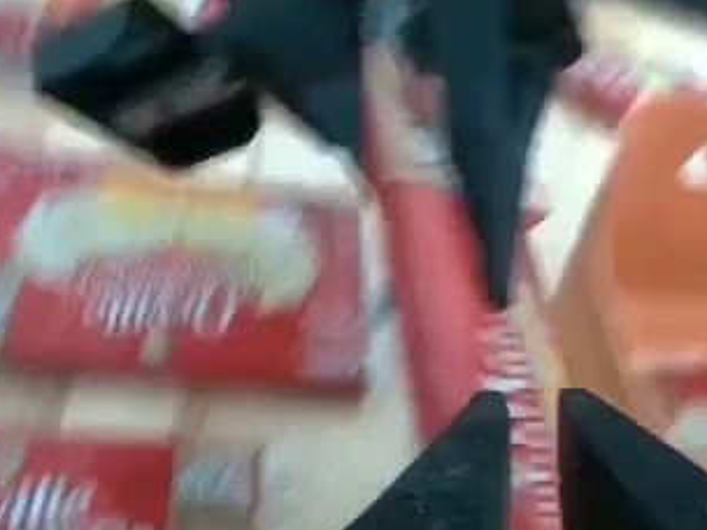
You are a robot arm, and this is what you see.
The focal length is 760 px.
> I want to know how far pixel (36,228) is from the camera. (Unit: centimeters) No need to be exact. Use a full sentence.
The camera is separated from pixel (36,228) by 31 centimeters.
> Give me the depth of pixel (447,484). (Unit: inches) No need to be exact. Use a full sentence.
From the lens, pixel (447,484) is about 3 inches away.
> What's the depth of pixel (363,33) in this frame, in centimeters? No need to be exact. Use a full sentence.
The range from the camera to pixel (363,33) is 16 centimeters.
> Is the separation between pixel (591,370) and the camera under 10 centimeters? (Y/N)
N.
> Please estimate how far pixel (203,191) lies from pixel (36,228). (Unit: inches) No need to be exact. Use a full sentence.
A string stretched from pixel (203,191) to pixel (36,228) would measure 3 inches.
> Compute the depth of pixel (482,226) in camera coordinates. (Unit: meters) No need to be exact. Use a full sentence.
The z-distance from the camera to pixel (482,226) is 0.14 meters.
